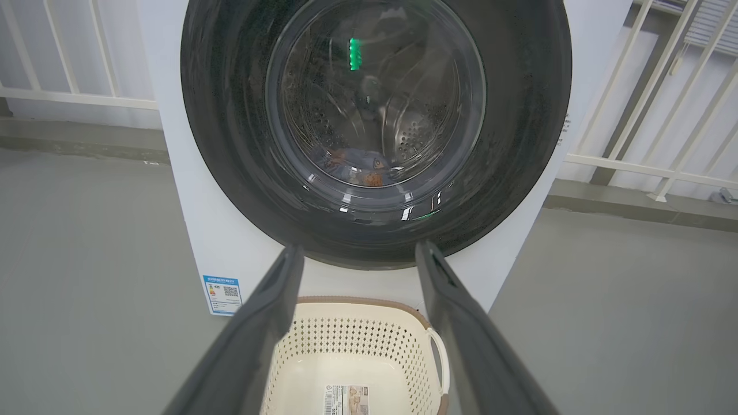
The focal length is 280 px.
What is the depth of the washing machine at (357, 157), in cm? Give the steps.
True size ≈ 58.7 cm
Opposite edges: (170, 157), (563, 157)
Size in the image = 563 - 170 = 393 px
Distance from the camera = focal length × true size / size in the image = 280 × 58.7 / 393 = 41.8 cm
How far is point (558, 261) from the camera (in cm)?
92.2
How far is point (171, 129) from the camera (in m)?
0.391
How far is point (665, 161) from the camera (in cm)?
138.6
